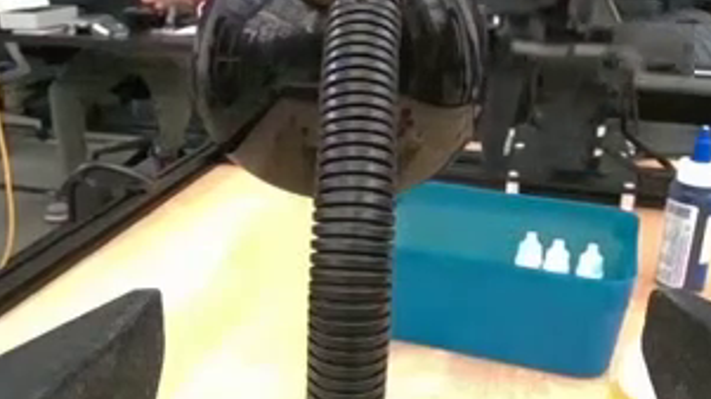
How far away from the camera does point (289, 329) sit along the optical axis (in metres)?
0.490

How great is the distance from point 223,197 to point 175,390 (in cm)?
31.5

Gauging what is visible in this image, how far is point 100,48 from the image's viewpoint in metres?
2.075

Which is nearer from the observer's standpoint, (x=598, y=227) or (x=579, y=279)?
(x=579, y=279)

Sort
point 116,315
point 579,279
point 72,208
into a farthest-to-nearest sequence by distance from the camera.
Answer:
point 72,208 > point 579,279 > point 116,315

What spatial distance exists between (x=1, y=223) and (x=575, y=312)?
2798 mm

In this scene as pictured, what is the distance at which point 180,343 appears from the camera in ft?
1.540

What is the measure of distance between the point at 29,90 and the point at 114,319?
147.51 inches

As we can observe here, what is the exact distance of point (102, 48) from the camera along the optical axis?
2.074m

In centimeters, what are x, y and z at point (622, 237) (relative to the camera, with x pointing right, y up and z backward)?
(17.7, -2.5, -51.1)

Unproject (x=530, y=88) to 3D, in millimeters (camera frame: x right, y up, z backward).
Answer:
(113, 72, -497)

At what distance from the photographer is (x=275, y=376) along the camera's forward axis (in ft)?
1.440

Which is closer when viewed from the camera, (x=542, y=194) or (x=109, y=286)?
(x=109, y=286)

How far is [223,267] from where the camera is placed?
1.872 ft

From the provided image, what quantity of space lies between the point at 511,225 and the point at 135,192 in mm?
330

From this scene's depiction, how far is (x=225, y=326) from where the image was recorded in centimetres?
49.0

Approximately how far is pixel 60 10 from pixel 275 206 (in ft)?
5.758

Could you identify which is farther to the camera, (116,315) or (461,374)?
(461,374)

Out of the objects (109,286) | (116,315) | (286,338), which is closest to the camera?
(116,315)

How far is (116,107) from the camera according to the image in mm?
3227

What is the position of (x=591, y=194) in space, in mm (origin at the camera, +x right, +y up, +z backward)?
(228, 5, -745)

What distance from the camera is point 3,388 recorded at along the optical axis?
0.072 m

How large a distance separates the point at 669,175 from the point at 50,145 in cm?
336.1
